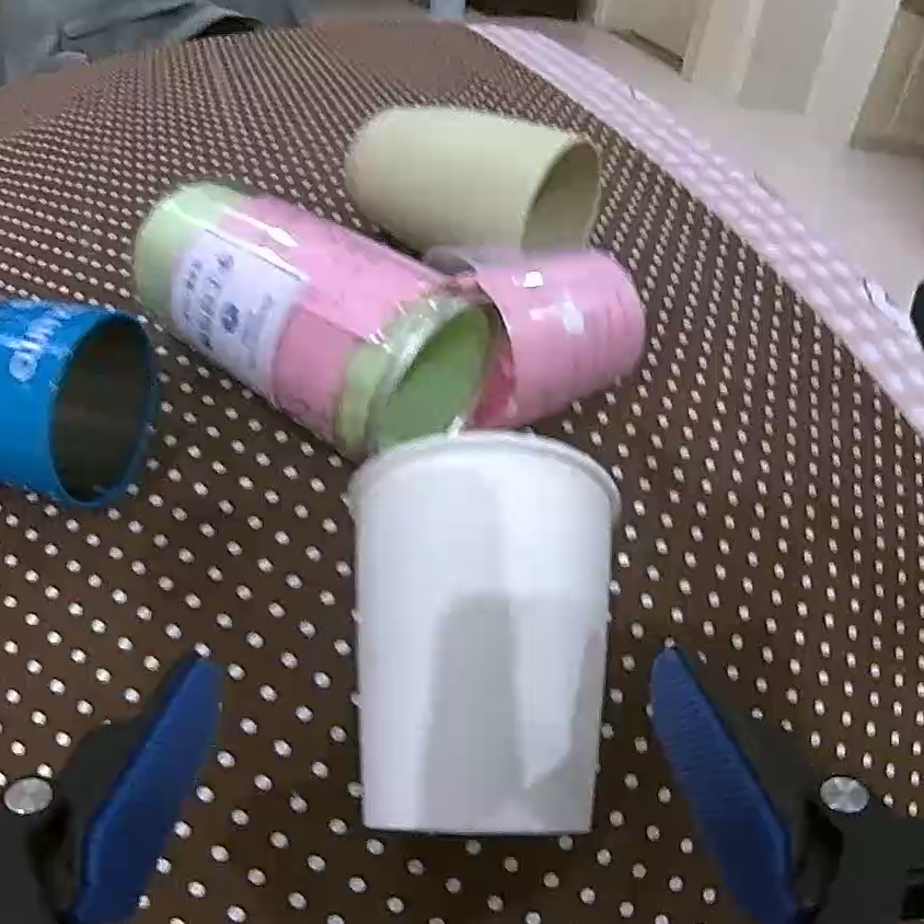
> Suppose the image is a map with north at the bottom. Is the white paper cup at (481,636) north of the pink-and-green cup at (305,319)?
yes
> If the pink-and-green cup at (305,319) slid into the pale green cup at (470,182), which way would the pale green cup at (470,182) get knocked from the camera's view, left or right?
right
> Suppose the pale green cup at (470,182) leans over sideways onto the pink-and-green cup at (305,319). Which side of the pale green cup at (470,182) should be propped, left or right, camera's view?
left
